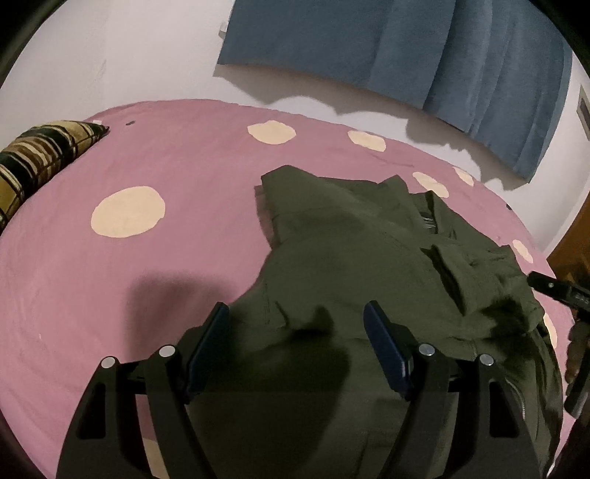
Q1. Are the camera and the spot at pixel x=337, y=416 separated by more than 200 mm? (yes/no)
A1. no

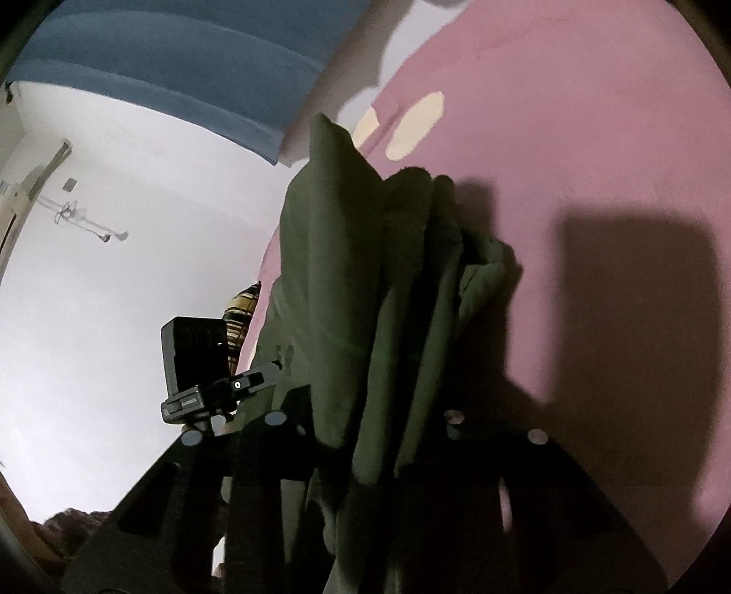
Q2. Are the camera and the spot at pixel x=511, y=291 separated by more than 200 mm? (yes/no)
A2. no

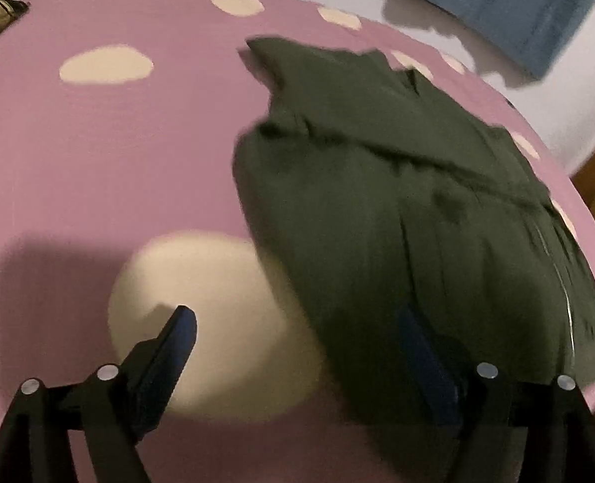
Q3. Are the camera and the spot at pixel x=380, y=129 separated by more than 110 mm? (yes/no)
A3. yes

